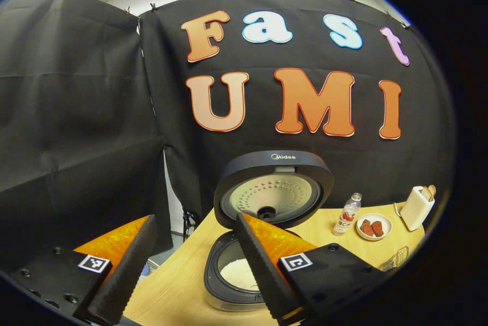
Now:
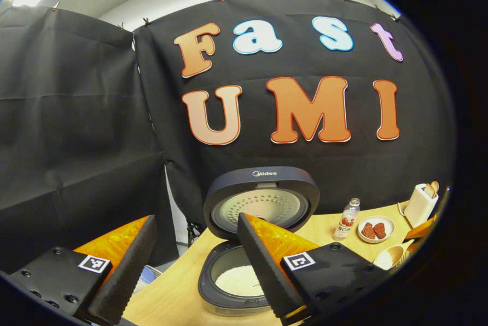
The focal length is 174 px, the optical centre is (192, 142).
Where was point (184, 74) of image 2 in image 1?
[190, 58]
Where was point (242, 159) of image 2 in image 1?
[244, 146]
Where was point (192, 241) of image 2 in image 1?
[188, 231]
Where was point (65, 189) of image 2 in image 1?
[60, 172]
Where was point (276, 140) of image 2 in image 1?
[280, 130]
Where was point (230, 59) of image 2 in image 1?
[238, 47]
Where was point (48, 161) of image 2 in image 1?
[44, 143]
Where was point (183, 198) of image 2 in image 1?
[180, 185]
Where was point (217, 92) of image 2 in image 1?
[223, 78]
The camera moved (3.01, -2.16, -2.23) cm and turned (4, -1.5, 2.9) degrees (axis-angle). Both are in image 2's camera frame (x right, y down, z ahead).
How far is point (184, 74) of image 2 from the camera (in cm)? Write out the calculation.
In image 1: (190, 58)
Lens distortion: too large to triangulate
Estimated depth ≈ 90.5 cm
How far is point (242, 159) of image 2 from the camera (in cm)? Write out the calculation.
In image 1: (244, 146)
Lens distortion: small
Without the rotation = (244, 146) rotated by (-4, 1.5, -2.9) degrees = (250, 155)
Parallax in x = 250 − 242 = 8 px, too small to triangulate
Estimated depth ≈ 80.7 cm
